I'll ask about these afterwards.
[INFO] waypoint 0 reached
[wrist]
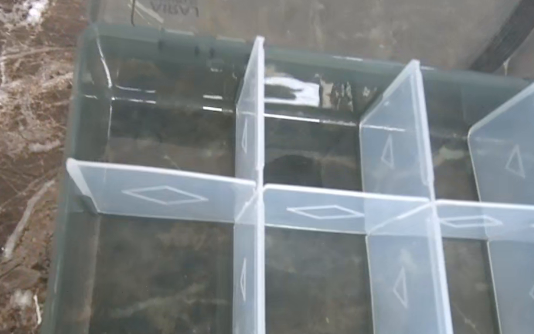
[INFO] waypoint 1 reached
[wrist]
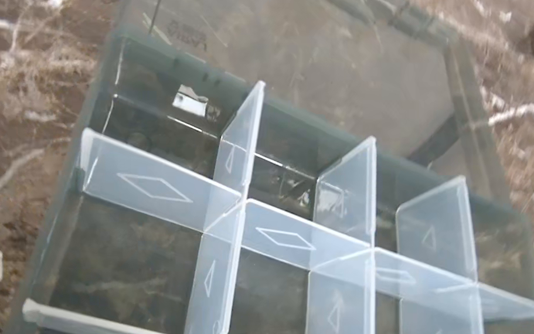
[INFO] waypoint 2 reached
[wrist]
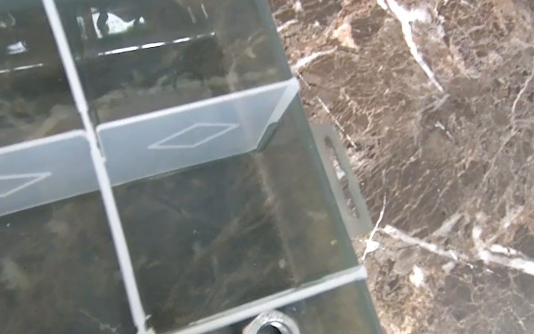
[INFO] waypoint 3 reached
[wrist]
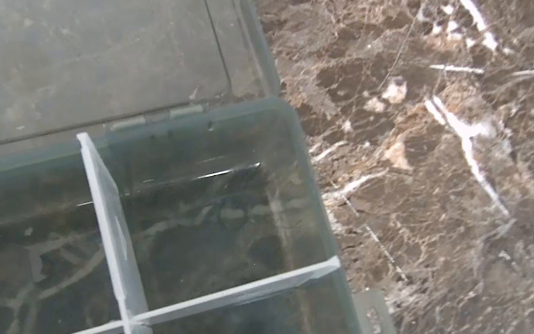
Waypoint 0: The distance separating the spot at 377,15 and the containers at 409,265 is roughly 168mm.
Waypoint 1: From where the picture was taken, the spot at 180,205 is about 195mm away.
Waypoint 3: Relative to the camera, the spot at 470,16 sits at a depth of 258mm.
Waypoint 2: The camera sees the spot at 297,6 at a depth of 231mm.
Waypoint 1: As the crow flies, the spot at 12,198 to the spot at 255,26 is 205mm.
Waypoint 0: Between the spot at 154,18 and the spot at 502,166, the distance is 208mm.
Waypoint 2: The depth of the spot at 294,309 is 172mm.
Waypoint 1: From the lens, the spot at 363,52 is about 364mm away.
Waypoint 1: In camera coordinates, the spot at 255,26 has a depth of 313mm.
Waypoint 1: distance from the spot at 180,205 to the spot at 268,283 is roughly 72mm
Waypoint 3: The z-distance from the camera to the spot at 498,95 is 239mm.
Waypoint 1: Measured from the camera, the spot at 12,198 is 182mm away.
